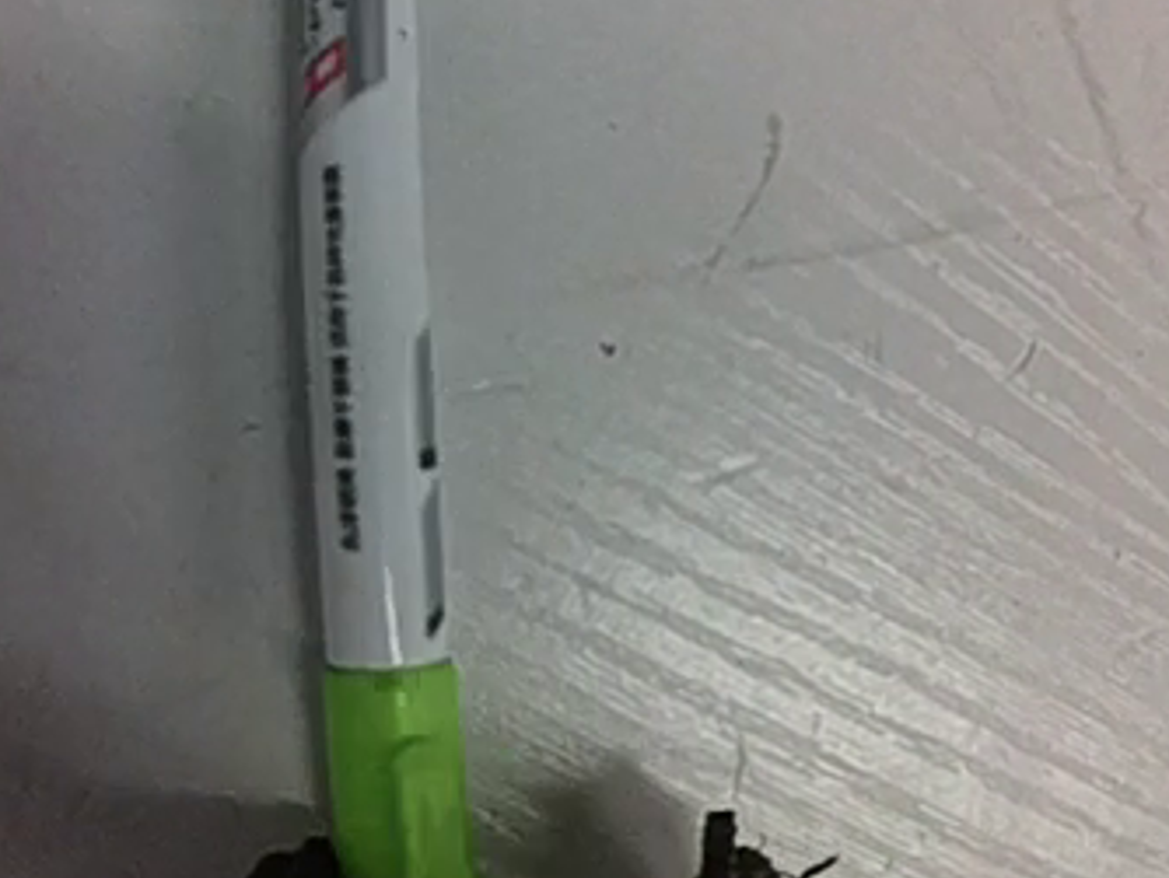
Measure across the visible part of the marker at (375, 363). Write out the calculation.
Physical span ≈ 1.1 cm
Edges: (302, 368), (431, 361)
Span in pixels = √((431 − 302)² + (368 − 361)²) = 129 px
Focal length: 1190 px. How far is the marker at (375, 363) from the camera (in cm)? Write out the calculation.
Distance from the camera = focal length × physical span / span in pixels = 1190 × 1.1 / 129 = 10.1 cm
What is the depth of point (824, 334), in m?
0.111
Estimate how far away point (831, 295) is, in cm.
11.2
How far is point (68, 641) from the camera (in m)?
0.100
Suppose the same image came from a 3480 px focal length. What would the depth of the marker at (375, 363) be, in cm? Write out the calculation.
Distance from the camera = focal length × physical span / span in pixels = 3480 × 1.1 / 129 = 29.7 cm
